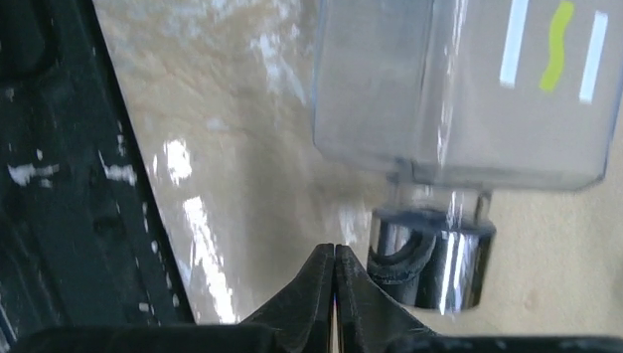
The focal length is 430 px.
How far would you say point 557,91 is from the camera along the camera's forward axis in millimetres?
95

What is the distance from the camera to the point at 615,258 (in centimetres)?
18.7

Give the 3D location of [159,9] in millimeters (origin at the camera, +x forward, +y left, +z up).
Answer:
(153, 52, 57)

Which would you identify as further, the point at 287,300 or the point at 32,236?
the point at 32,236

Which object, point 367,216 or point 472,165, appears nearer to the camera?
point 472,165

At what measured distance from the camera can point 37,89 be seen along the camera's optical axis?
0.150 metres

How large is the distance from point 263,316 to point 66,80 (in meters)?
0.112

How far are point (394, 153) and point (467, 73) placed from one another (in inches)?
0.95

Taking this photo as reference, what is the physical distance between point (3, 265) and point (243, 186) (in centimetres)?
8.8

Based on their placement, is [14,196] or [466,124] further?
[14,196]

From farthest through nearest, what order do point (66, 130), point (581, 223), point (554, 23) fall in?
point (581, 223) → point (66, 130) → point (554, 23)

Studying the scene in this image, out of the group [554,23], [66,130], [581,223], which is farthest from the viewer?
[581,223]

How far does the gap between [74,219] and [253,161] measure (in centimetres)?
6.7

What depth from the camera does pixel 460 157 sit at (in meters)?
0.093

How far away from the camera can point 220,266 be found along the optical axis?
6.71 inches

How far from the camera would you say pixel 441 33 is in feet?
0.291

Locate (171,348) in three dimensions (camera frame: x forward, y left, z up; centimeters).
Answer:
(3.4, 1.1, -1.4)

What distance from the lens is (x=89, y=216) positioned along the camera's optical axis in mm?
159

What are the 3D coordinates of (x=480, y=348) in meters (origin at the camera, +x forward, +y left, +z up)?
(0.033, -0.013, -0.014)

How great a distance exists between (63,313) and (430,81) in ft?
0.507

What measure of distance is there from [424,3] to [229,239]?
0.113 m

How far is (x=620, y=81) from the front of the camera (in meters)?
0.099

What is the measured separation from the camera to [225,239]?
16.9cm
